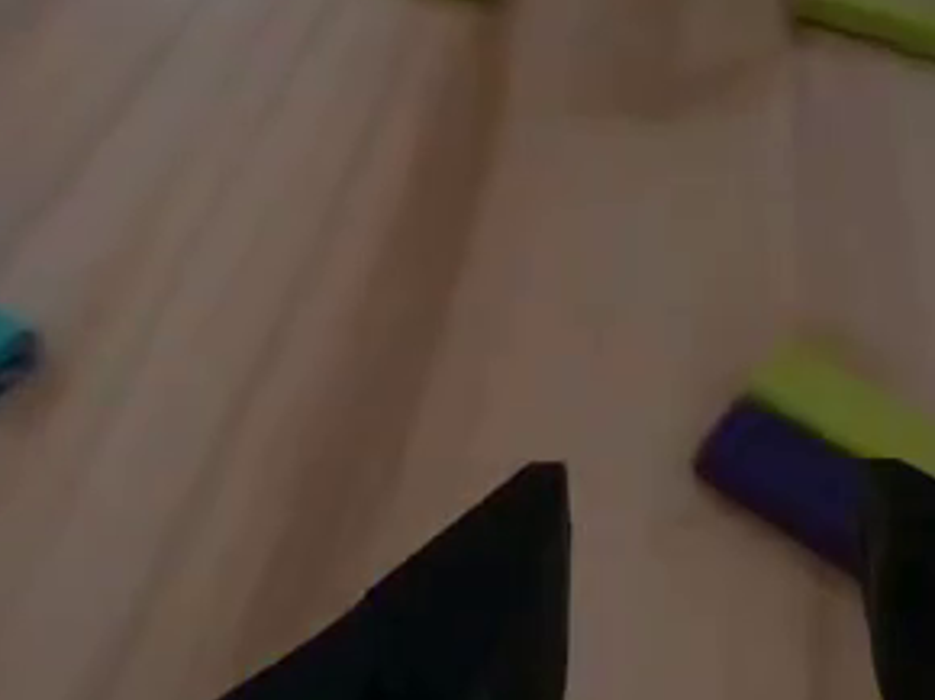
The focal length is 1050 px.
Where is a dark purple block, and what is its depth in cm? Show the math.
Pixel: (765, 462)
Endpoints: (771, 520), (820, 440)
Size in pixels = √((820 - 771)² + (520 - 440)²) = 94 px
Physical size ≈ 2.6 cm
Depth = focal length × physical size / size in pixels = 1050 × 2.6 / 94 = 29.0 cm
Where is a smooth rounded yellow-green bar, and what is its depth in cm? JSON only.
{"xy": [846, 8], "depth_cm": 46.0}
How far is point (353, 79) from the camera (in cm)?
41.6
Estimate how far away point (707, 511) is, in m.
0.287
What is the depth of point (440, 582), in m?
0.076
